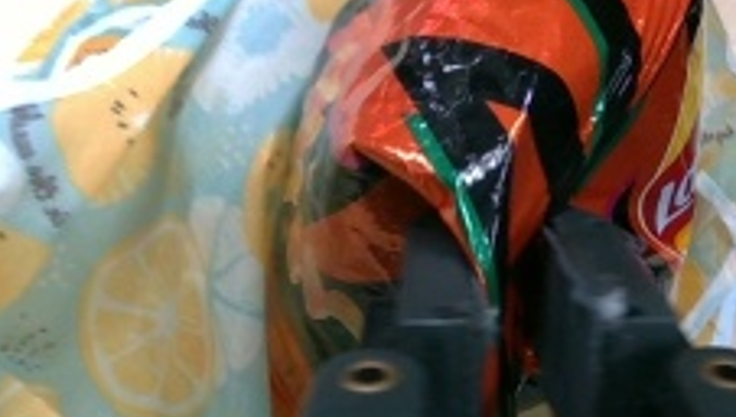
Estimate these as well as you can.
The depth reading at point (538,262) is 9.8cm.
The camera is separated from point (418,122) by 9.5cm.
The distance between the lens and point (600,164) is 10.9cm.
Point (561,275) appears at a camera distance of 8.6cm.
